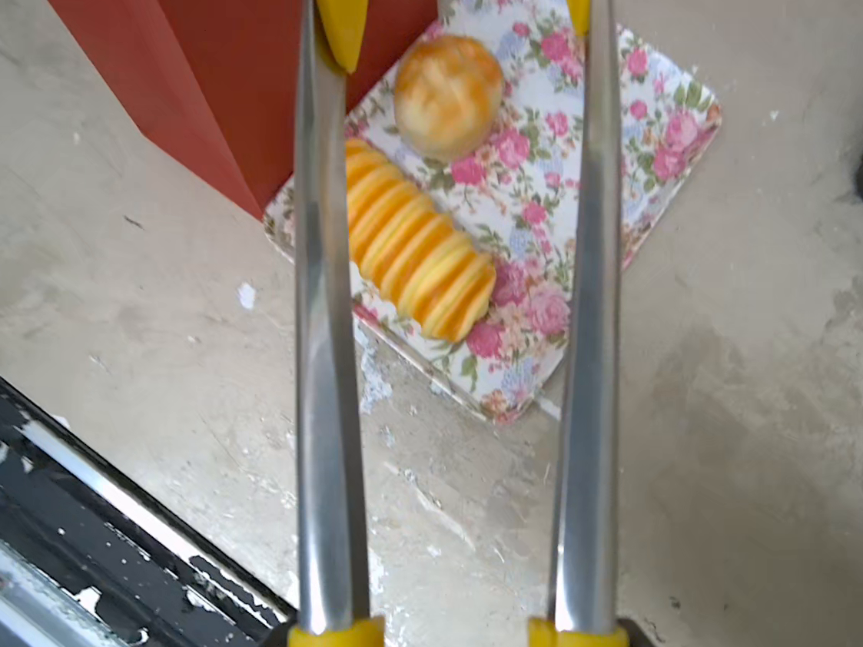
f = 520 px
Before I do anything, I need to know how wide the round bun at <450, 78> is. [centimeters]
6.9 centimeters
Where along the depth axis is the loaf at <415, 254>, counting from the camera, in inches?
12.5 inches
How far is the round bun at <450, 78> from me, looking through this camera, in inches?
13.3 inches
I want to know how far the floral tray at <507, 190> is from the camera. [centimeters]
37.6 centimeters
